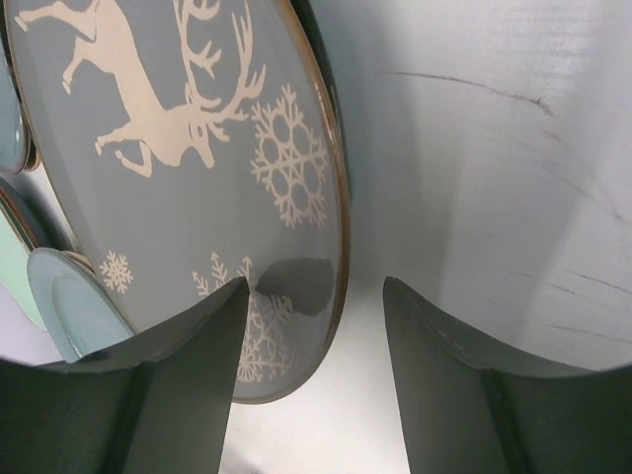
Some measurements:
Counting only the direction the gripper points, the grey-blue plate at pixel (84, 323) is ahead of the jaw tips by 89 millimeters.
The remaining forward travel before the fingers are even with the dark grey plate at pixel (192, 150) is 44 millimeters.
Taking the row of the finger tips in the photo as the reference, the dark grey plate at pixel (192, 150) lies above it.
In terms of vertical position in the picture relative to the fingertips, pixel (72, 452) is further down.
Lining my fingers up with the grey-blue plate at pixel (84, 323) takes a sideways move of 220 millimeters to the left.
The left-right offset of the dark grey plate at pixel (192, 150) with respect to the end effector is 49 millimeters to the left.
